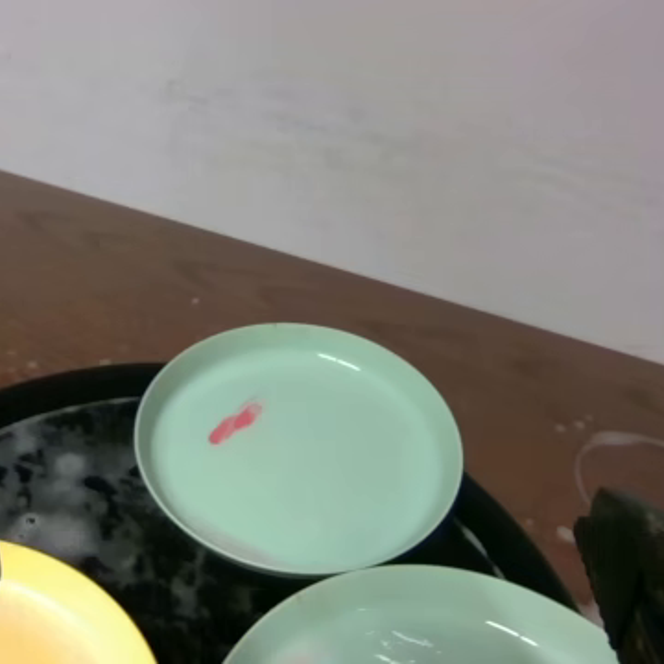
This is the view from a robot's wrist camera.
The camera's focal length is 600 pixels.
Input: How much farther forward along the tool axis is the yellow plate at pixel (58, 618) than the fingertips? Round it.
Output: Close to 0.10 meters.
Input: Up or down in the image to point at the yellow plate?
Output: Move down in the image.
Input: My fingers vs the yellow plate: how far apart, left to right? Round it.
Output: Roughly 0.09 meters to the left for the yellow plate.
